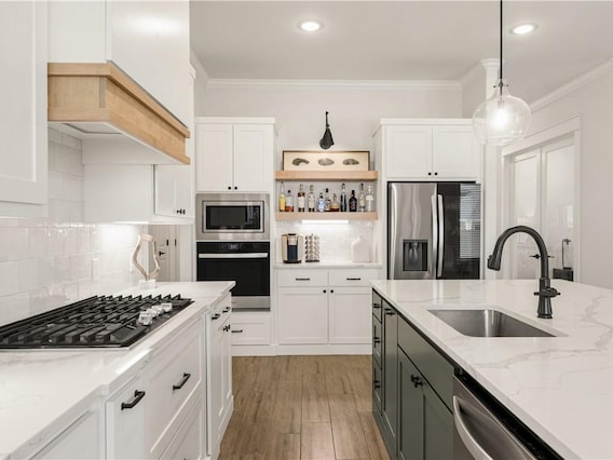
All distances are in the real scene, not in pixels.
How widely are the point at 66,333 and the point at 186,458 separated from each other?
82 cm

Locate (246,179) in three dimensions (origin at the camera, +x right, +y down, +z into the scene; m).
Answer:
(-0.59, -0.50, 4.28)

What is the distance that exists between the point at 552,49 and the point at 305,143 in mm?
2569

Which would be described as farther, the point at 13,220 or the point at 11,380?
the point at 13,220

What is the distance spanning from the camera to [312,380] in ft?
11.8

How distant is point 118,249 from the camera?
8.13ft

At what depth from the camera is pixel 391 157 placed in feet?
14.1

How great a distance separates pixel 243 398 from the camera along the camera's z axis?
322 cm

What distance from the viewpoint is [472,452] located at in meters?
1.05

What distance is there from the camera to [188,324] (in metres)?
1.81

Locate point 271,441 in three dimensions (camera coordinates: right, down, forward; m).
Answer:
(-0.21, 1.27, 2.58)

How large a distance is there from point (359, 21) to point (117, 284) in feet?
8.82

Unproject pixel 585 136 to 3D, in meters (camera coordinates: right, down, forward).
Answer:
(2.97, -1.00, 4.50)

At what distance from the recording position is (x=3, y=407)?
902 mm

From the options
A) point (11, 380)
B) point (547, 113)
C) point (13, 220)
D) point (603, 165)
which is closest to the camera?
point (11, 380)

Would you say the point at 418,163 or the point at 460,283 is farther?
the point at 418,163

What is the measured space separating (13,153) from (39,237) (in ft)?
2.44

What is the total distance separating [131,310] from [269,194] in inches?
101

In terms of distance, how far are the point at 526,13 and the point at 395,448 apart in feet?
10.6

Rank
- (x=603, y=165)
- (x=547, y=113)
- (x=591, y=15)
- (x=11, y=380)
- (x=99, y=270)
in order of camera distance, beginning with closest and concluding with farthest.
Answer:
(x=11, y=380) → (x=99, y=270) → (x=591, y=15) → (x=603, y=165) → (x=547, y=113)

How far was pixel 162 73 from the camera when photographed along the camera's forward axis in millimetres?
1847

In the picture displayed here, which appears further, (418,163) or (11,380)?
(418,163)

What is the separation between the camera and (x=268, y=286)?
4.25 m
